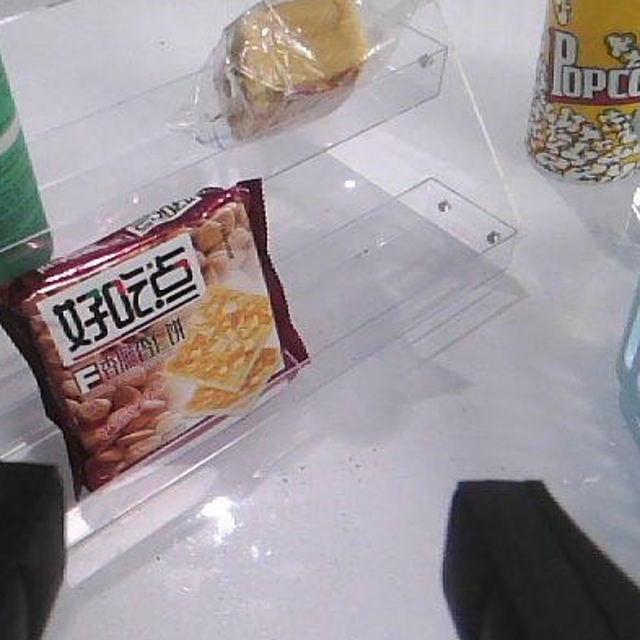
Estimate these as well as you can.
Is the gripper opening of 6.6 cm wide enough to fit around the maroon-edged cracker packet? (yes/no)
No
Seen in the photo, is the popcorn cup positioned left or right of the maroon-edged cracker packet?
Right
Toward the popcorn cup in the image: is the maroon-edged cracker packet moved up or down?
Up
